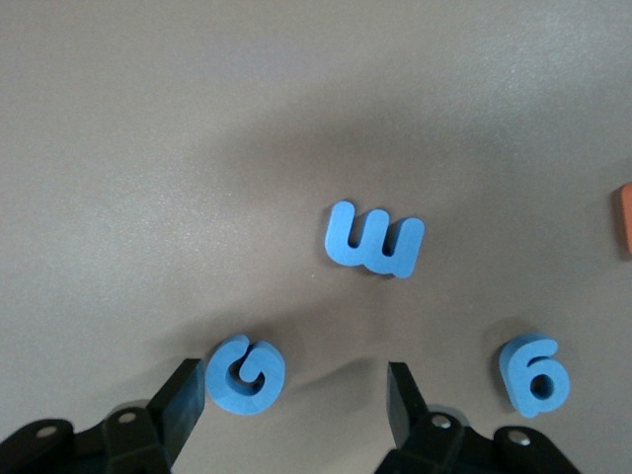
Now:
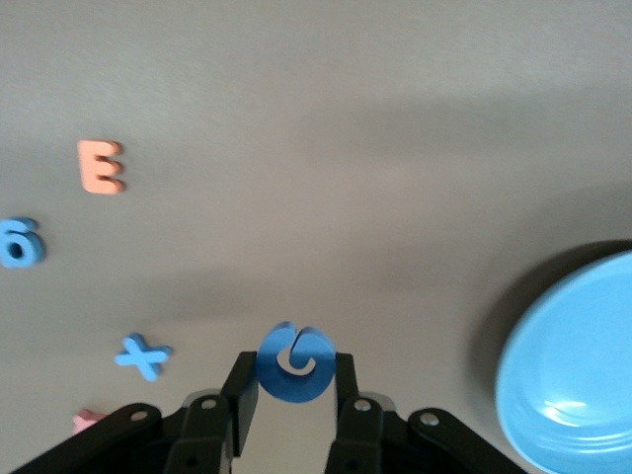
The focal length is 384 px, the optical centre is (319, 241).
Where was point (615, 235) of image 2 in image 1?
out of view
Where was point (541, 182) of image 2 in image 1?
out of view
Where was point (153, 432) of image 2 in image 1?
on the gripper
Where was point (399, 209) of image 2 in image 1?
out of view
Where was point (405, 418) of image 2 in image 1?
on the gripper
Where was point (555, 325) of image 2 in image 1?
out of view
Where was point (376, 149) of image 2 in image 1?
out of view
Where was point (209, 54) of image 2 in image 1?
out of view
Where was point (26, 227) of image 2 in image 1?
[554, 345]
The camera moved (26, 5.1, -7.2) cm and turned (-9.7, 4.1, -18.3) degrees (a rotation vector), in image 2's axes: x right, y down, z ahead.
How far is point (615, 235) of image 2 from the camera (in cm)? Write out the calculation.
Match in image 1: out of view, so can't triangulate
Depth by eye ≈ 26.0 cm
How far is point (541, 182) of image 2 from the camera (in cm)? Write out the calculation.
Match in image 1: out of view, so can't triangulate
Depth by eye ≈ 24.7 cm
